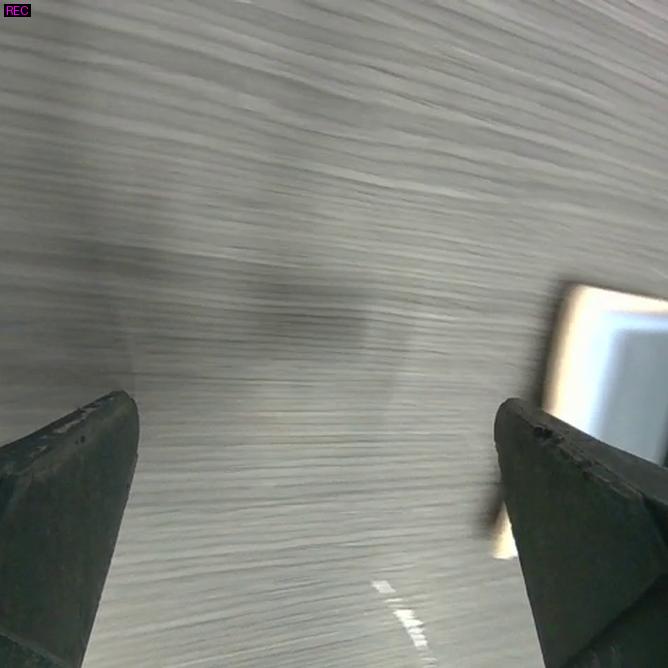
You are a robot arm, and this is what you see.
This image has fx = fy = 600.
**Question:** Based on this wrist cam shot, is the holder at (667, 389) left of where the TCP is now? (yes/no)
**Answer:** No.

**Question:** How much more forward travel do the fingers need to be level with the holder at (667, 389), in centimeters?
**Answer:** 5.4 centimeters.

